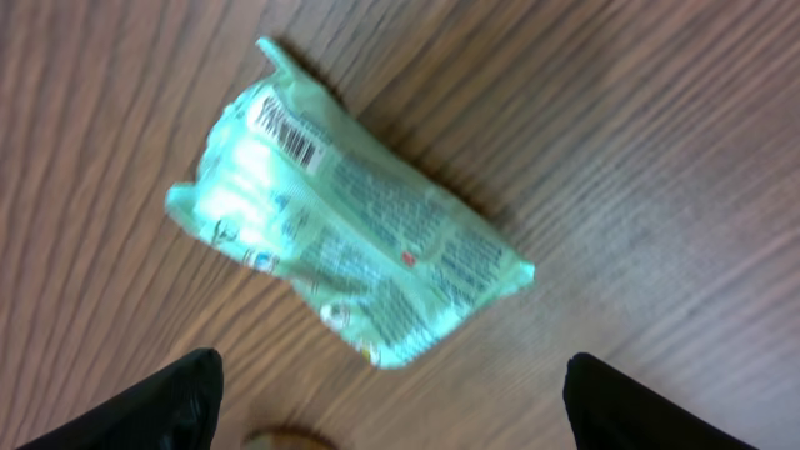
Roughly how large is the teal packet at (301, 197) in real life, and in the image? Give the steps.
True span ≈ 11.3 cm
Edge pixels: (216, 125), (455, 328)
Span in the image = √((455 - 216)² + (328 - 125)²) = 314 px
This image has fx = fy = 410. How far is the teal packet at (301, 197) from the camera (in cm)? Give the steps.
Depth = focal length · true span / span in the image = 410 · 11.3 / 314 = 14.8 cm
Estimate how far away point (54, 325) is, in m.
0.213
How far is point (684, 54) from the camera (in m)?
0.137
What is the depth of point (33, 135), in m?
0.166
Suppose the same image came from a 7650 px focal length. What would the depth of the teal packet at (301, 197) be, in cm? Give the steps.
Depth = focal length · true span / span in the image = 7650 · 11.3 / 314 = 275.3 cm
